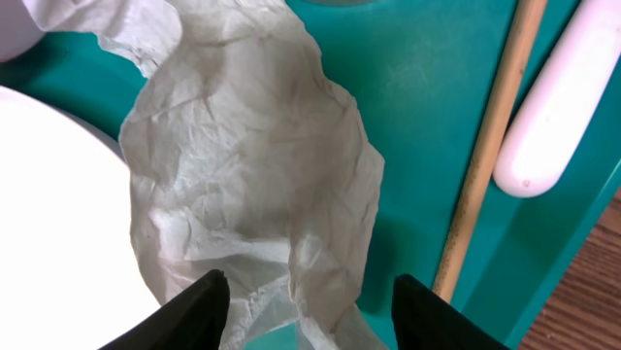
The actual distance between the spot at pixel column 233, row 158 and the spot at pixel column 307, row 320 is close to 2.1 inches.
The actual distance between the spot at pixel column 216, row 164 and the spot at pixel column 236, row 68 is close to 1.1 inches.
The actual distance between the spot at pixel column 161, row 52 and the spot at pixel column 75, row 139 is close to 2.8 inches.
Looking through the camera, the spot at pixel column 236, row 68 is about 3.6 inches away.
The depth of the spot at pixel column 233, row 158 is 3.8 inches.
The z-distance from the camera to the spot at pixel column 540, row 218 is 4.4 inches.
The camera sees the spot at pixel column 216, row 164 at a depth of 3.8 inches.
